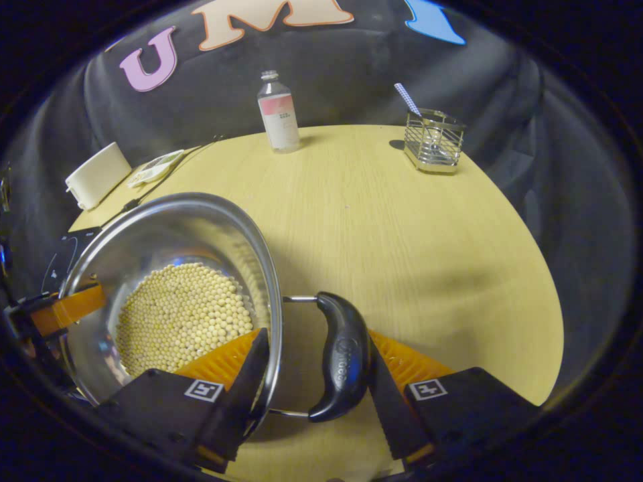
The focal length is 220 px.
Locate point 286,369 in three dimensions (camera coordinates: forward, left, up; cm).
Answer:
(13.9, 2.7, -11.4)

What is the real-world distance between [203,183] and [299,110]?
32.0 centimetres

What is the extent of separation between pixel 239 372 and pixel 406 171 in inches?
13.94

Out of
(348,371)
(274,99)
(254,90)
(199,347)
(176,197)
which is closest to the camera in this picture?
(348,371)

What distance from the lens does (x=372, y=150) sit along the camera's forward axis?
367 mm

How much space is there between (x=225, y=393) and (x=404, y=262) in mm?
190

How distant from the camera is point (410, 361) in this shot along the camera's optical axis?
0.09m

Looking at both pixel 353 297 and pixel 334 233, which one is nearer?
pixel 353 297

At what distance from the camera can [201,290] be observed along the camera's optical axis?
178 millimetres

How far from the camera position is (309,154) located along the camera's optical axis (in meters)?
0.37

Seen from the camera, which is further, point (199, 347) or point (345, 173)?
point (345, 173)

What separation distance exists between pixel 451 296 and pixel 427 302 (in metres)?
0.03

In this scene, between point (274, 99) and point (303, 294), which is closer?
point (303, 294)

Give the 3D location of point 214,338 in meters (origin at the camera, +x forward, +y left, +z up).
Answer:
(0.145, 0.089, -0.092)

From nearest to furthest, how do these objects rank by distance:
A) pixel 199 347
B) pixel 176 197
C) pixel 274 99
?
pixel 199 347 < pixel 176 197 < pixel 274 99

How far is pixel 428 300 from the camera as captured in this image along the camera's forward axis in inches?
6.62

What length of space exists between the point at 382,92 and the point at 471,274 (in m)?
0.50

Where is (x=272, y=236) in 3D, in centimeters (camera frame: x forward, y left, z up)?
(23.6, 5.5, 0.6)

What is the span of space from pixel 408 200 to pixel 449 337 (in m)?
0.19

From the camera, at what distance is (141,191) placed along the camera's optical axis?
36.4 centimetres

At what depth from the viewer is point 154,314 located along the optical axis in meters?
0.16

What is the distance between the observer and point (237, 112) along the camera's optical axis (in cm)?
44.3

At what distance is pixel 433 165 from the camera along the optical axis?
11.31 inches
